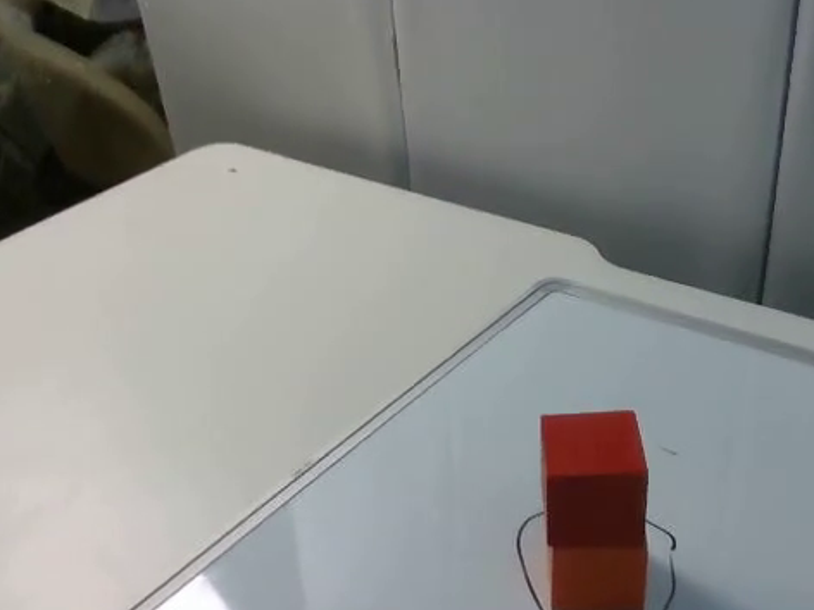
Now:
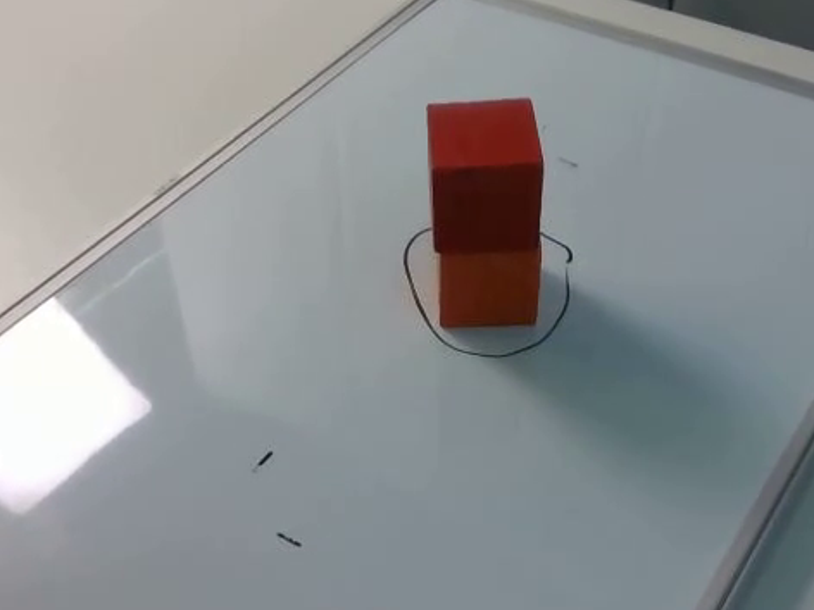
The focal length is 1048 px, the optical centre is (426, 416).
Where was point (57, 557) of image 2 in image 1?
out of view
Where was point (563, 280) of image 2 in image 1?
[668, 567]
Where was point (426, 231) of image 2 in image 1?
[538, 519]
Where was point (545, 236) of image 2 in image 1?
[650, 524]
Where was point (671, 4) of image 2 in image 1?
[761, 296]
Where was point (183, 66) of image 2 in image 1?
[320, 358]
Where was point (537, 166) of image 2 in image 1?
[641, 474]
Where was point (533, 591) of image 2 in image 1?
out of view
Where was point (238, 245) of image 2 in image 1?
[365, 526]
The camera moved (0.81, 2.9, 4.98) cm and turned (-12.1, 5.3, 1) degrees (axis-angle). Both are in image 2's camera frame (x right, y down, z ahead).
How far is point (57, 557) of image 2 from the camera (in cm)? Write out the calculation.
In image 1: out of view, so can't triangulate
Depth by eye ≈ 45.3 cm
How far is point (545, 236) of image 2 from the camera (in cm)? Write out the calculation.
In image 1: (650, 524)
Lens distortion: small
Without the rotation = (650, 524) rotated by (12.1, -5.3, -1) degrees = (550, 299)
Parallax in y = 299 − 236 = 63 px
Pixels from centre = 299 − 416 = -117 px
Depth = (focal length × move down − pixels from centre × move ahead) ÷ parallax = (1048 × 2.9 − (-117) × 4.98) ÷ 63 = (3039.2 − (-582.66)) ÷ 63 = 3621.86 ÷ 63 = 57.5 cm
